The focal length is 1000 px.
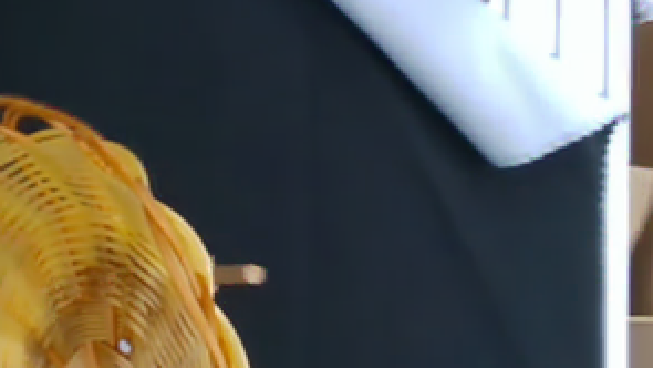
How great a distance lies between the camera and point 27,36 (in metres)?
0.519

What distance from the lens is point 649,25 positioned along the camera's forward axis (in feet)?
5.048

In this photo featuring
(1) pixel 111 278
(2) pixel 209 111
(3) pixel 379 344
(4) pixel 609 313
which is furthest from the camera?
(4) pixel 609 313

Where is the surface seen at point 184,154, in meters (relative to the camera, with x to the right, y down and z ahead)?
(-0.079, -0.017, 0.552)

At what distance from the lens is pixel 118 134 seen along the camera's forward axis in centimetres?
53.7

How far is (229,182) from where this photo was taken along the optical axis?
56.3 cm

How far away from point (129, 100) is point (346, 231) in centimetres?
15.0

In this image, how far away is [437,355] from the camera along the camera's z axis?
2.015ft

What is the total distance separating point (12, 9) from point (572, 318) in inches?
15.59

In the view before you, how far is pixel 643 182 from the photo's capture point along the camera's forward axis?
1.438m

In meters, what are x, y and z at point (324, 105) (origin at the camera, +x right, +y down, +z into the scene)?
(-0.001, -0.046, 0.592)

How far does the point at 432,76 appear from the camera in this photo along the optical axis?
0.602 metres

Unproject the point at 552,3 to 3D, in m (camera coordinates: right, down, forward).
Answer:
(0.148, -0.118, 0.674)

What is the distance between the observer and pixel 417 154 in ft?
2.025

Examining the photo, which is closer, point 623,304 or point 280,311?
point 280,311

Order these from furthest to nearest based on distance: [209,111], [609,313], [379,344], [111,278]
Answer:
1. [609,313]
2. [379,344]
3. [209,111]
4. [111,278]

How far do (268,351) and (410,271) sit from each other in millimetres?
104

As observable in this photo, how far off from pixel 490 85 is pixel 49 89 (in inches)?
10.13

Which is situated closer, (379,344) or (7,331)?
(7,331)

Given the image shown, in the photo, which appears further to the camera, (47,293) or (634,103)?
(634,103)

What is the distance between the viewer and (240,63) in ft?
1.872

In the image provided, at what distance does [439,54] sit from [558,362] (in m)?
0.216

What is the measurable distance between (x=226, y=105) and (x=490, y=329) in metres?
0.219
